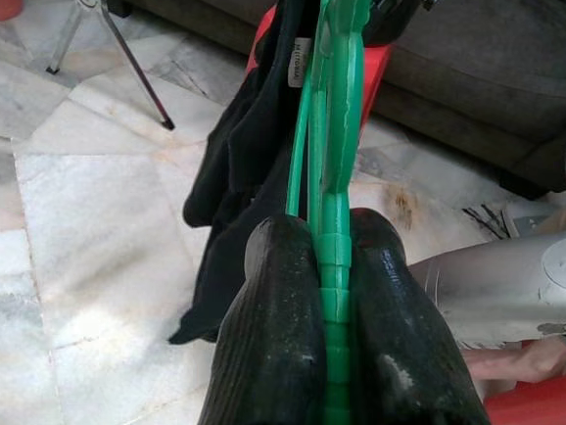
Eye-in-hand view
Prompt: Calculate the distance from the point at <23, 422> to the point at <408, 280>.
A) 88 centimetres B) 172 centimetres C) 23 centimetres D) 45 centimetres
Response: A)

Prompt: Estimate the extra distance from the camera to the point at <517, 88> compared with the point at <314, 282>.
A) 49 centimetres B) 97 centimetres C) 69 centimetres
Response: B)

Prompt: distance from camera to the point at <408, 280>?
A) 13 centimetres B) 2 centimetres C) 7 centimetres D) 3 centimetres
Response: C)

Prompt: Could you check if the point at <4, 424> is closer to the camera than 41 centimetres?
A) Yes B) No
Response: B)

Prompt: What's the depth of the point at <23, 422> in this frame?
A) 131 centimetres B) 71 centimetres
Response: B)

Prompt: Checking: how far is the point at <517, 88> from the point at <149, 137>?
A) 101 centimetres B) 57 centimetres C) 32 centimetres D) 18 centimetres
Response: A)

